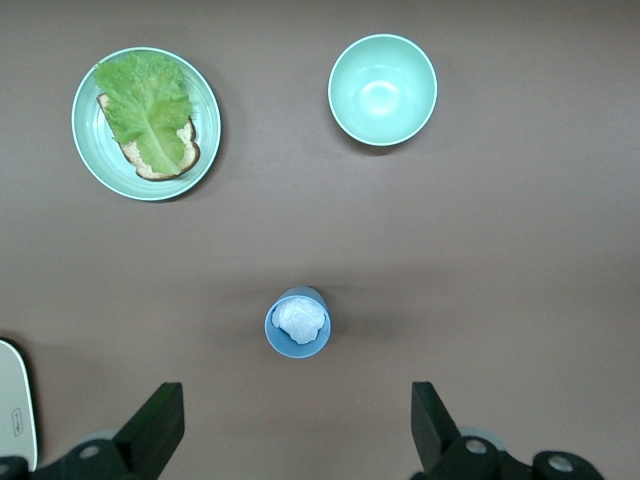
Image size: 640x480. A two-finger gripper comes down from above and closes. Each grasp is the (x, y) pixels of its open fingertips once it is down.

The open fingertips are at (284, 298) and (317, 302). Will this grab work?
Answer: No

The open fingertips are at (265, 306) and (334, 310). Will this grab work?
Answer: Yes

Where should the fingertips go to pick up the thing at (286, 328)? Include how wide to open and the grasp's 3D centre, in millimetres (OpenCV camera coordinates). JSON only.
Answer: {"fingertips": [[268, 307], [333, 321]], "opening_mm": 90, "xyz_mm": [-30, 95, 526]}

